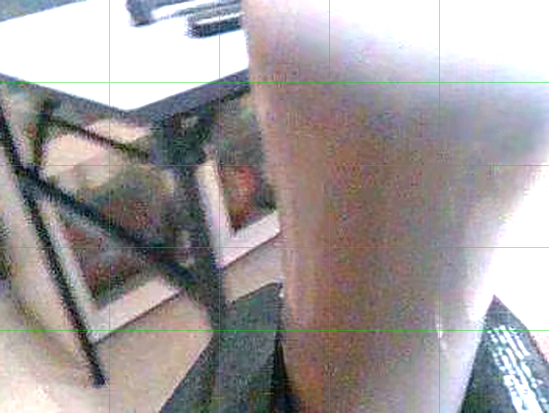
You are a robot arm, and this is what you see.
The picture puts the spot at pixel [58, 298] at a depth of 110 cm.
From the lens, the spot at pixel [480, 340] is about 7 cm away.
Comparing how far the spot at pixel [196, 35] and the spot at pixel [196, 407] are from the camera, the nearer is the spot at pixel [196, 407].
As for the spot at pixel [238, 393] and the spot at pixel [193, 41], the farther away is the spot at pixel [193, 41].
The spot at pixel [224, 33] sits 67 cm from the camera.
